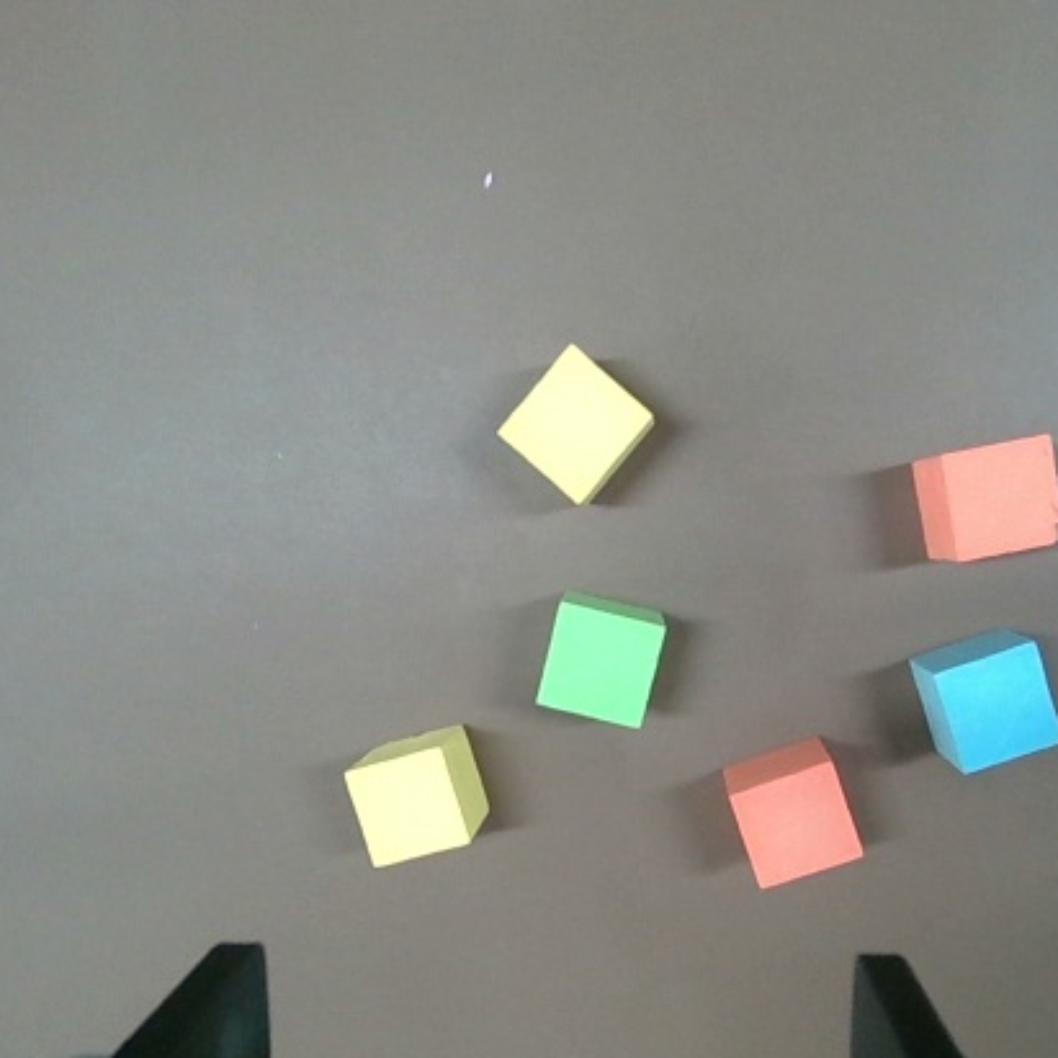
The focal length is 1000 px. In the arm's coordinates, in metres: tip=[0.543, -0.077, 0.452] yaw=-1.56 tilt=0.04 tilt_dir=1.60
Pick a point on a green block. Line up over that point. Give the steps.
Green block: at (606, 660)
Going straight down, the gripper lands at: (635, 676)
Error right in the image ≈ -0.017 m
Error up in the image ≈ 0.010 m
Image right, in the arm's axes = (cos(yaw), sin(yaw)) = (cos(-1.56), sin(-1.56)) = (0.011, -1.000)
Image up, in the arm's axes = (-sin(yaw), cos(yaw)) = (1.000, 0.011)
Move = error right · image right + error up · image up = -0.017 · (0.011, -1.000) + 0.010 · (1.000, 0.011) = (0.010, 0.017) m
Target = tip + move = (0.543, -0.077) + (0.010, 0.017) = (0.553, -0.060) m
Length of the move = √(0.010² + 0.017²) = 0.01972 m
Already lined up (within 0.02 m)? 0.01972 < 0.02, so yes
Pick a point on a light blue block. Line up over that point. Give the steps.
Light blue block: at (987, 704)
Going straight down, the gripper lands at: (635, 676)
Error right in the image ≈ 0.196 m
Error up in the image ≈ -0.019 m
Image right, in the arm's axes = (cos(yaw), sin(yaw)) = (cos(-1.56), sin(-1.56)) = (0.011, -1.000)
Image up, in the arm's axes = (-sin(yaw), cos(yaw)) = (1.000, 0.011)
Move = error right · image right + error up · image up = 0.196 · (0.011, -1.000) + (-0.019) · (1.000, 0.011) = (-0.017, -0.196) m
Target = tip + move = (0.543, -0.077) + (-0.017, -0.196) = (0.526, -0.273) m
Length of the move = √((-0.017)² + (-0.196)²) = 0.197 m
Already lined up (within 0.02 m)? 0.197 ≥ 0.02, so no
